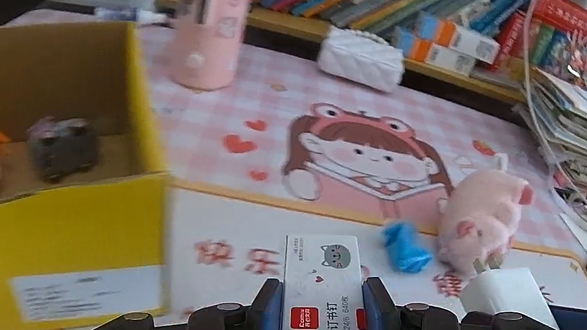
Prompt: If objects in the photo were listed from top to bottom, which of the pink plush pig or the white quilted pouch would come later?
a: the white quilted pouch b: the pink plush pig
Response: b

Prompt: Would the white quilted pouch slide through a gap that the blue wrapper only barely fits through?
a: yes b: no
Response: b

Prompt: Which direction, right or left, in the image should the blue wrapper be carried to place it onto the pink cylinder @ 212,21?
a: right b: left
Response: b

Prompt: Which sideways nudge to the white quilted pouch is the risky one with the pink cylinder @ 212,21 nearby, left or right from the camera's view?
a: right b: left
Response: b

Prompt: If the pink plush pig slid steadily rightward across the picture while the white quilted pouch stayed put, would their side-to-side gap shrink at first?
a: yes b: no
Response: b

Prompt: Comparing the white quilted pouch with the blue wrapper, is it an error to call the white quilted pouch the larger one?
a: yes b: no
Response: b

